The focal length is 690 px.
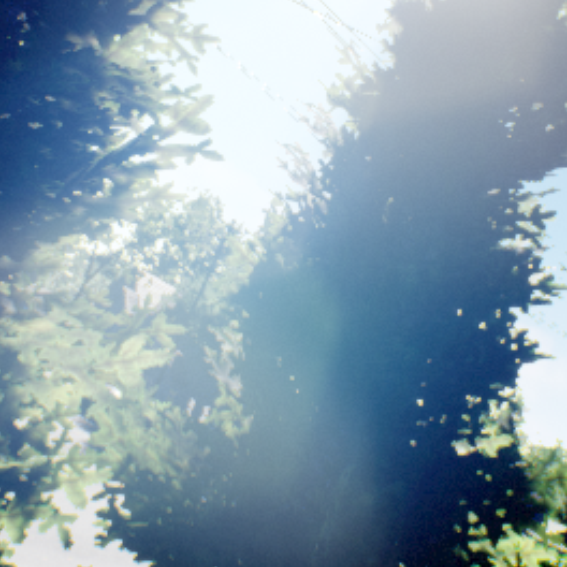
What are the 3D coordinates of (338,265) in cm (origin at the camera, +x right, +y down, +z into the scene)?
(64, -26, 804)

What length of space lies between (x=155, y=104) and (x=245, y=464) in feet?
11.1

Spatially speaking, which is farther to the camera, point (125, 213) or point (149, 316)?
point (149, 316)

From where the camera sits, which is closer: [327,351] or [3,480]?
[3,480]

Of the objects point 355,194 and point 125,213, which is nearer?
point 125,213

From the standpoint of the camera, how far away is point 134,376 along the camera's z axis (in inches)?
193

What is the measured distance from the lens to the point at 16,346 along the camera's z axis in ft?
16.4

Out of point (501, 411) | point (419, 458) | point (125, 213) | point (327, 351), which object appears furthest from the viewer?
point (501, 411)

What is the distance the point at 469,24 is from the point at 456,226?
3020 mm

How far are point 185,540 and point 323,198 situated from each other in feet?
13.7

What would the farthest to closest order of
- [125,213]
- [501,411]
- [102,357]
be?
[501,411] → [125,213] → [102,357]

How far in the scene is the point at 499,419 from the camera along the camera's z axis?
46.3 meters

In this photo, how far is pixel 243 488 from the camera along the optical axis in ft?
22.3

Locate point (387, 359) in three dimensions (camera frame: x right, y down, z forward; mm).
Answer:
(1164, 771, 7875)

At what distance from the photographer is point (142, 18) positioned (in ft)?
17.0

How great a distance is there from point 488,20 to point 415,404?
5453 mm

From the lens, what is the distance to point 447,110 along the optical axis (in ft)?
27.8

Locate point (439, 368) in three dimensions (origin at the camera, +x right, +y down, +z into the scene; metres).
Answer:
(1.84, 0.92, 8.35)

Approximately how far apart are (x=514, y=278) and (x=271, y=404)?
10.4ft

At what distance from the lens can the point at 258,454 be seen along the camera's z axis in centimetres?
668

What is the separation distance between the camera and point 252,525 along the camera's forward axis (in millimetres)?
6894

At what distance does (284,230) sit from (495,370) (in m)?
2.98

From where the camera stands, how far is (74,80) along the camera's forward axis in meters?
4.55
